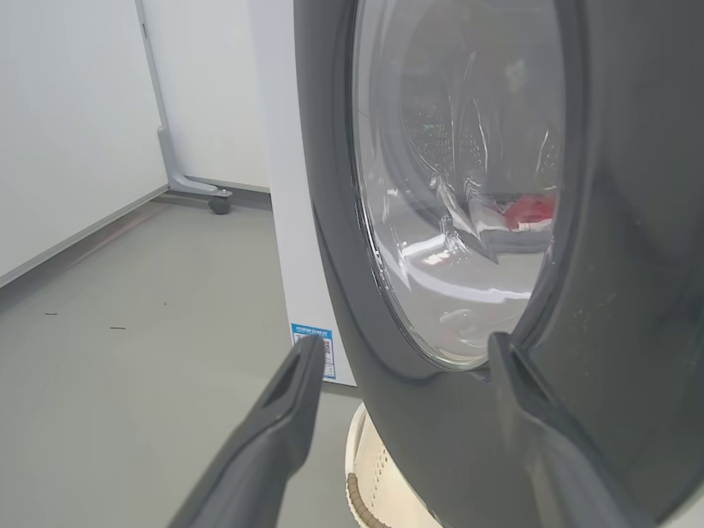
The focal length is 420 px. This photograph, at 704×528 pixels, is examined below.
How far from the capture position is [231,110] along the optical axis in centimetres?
105.5

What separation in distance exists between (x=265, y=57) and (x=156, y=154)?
2.755 ft

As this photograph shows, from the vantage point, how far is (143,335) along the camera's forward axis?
2.346ft

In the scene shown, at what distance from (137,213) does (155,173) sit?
0.503ft

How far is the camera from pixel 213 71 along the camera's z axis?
101.3 cm

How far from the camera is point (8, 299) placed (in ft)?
2.472

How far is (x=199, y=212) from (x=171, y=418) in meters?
0.624

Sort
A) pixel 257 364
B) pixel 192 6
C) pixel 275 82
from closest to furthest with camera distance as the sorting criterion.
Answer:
pixel 275 82, pixel 257 364, pixel 192 6

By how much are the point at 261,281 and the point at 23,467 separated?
47.5 centimetres

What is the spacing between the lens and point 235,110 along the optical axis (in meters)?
1.052

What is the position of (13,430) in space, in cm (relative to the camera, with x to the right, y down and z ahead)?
(-43.0, 21.3, 54.9)

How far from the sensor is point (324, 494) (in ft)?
1.690

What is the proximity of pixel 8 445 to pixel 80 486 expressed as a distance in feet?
0.384

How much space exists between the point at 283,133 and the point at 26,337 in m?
0.550

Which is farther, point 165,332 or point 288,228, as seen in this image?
point 165,332

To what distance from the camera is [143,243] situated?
3.071 feet

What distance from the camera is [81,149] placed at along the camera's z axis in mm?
943

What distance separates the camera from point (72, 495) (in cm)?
49.0

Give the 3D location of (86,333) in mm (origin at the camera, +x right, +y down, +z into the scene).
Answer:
(-422, 112, 704)

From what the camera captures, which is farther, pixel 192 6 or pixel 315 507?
pixel 192 6

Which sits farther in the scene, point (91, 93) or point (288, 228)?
point (91, 93)

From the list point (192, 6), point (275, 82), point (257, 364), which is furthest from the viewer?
point (192, 6)

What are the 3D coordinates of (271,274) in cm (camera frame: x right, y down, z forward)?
(-16.5, 2.3, 90.8)
